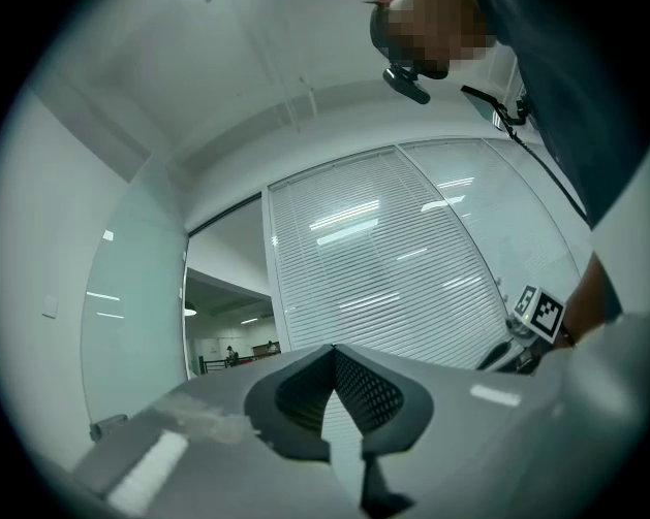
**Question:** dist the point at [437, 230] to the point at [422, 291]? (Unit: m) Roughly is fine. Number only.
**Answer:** 0.4

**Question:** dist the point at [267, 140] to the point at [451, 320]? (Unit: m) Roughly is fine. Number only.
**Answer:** 2.2

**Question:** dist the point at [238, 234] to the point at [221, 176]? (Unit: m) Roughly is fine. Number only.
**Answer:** 1.1

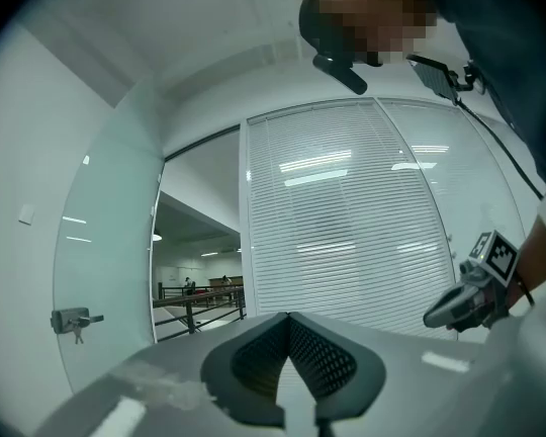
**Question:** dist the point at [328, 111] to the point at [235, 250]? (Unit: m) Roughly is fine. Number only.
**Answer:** 4.2

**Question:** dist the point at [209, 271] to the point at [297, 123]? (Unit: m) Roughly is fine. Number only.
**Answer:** 4.7

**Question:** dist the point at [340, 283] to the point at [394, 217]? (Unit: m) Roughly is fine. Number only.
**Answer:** 0.5

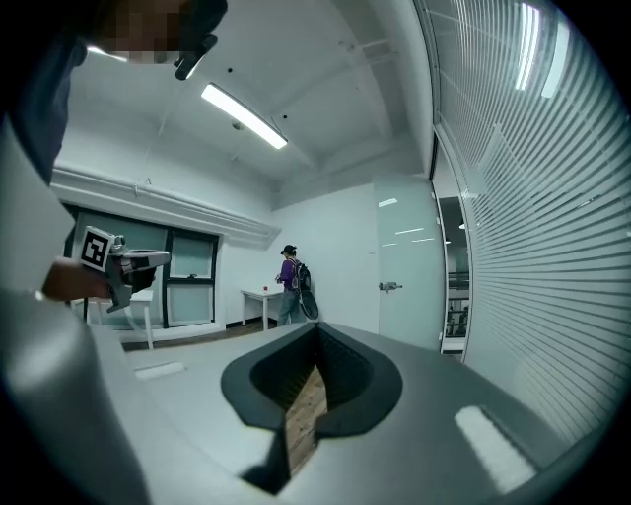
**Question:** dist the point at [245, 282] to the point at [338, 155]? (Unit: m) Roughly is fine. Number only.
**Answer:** 3.1

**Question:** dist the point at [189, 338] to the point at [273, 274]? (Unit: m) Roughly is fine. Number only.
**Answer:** 2.0

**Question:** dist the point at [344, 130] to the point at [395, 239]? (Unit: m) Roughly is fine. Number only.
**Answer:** 2.0

